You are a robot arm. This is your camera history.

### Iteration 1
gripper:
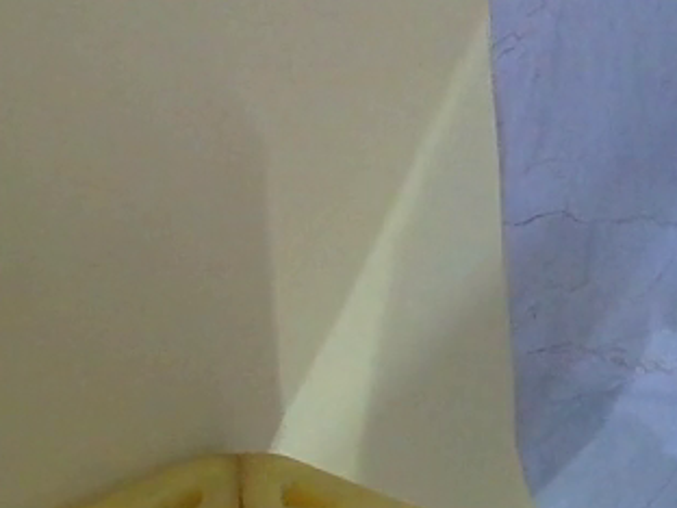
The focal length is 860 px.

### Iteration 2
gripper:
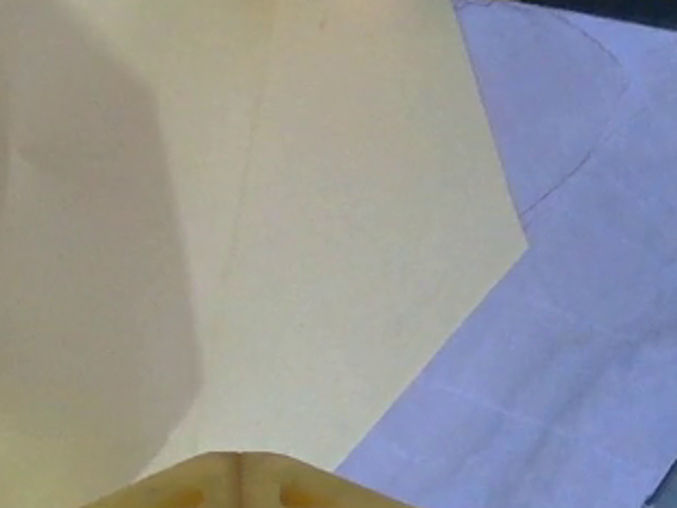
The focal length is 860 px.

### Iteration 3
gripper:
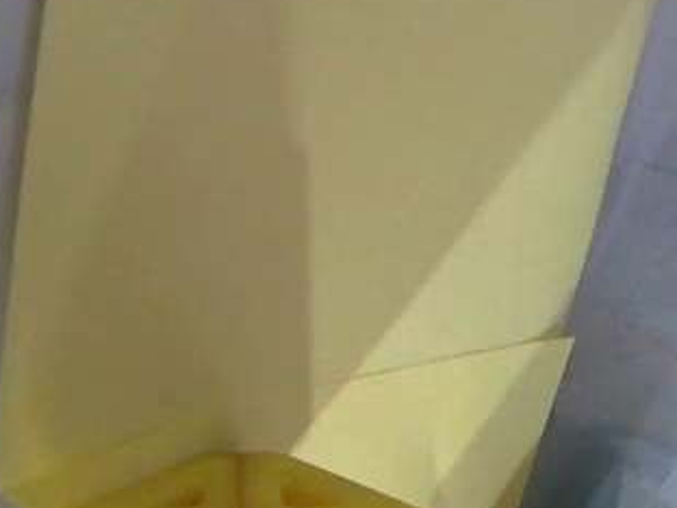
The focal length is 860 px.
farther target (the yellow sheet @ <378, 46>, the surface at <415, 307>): the surface at <415, 307>
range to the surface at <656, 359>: 19 cm
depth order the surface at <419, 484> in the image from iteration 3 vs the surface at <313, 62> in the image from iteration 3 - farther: the surface at <419, 484> in the image from iteration 3
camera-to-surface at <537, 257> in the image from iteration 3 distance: 13 cm
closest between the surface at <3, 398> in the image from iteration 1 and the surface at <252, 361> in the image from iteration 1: the surface at <3, 398> in the image from iteration 1
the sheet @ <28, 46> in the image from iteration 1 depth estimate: 6 cm
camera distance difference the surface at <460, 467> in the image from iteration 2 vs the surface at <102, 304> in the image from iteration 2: 6 cm
